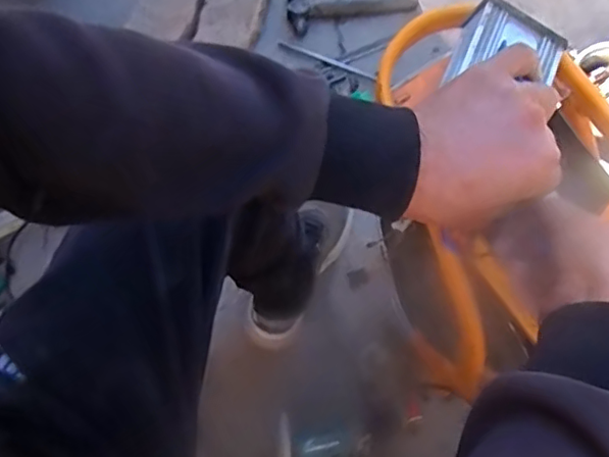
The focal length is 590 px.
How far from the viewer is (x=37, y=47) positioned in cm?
26.3

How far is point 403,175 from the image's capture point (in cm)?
33.3

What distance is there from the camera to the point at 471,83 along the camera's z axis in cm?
34.5

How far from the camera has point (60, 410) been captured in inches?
18.85

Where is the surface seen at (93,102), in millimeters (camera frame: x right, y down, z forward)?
(-96, -57, 276)

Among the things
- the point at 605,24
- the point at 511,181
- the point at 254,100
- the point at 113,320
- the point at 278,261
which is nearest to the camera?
the point at 254,100

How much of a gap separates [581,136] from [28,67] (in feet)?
1.34

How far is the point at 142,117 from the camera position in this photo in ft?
0.95

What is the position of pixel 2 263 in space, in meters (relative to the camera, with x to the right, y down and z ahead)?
(-0.484, 0.057, 0.968)

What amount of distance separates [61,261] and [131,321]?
0.08 metres

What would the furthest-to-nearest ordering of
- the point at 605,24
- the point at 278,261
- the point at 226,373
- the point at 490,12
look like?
the point at 605,24, the point at 226,373, the point at 278,261, the point at 490,12

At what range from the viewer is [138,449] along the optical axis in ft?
1.62

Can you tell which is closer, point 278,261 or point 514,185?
point 514,185

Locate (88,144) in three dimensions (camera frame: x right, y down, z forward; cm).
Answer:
(-10.4, -4.0, 29.0)

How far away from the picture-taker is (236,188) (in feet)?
1.00

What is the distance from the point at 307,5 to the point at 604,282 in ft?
3.18

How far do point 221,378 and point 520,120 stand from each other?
70.8cm

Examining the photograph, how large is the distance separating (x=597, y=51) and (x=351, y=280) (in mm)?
594

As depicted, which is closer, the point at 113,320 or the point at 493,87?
the point at 493,87

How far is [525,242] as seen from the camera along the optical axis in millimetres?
392

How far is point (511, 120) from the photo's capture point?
1.078ft

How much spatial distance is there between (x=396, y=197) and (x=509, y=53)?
116 millimetres

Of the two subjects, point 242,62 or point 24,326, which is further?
point 24,326
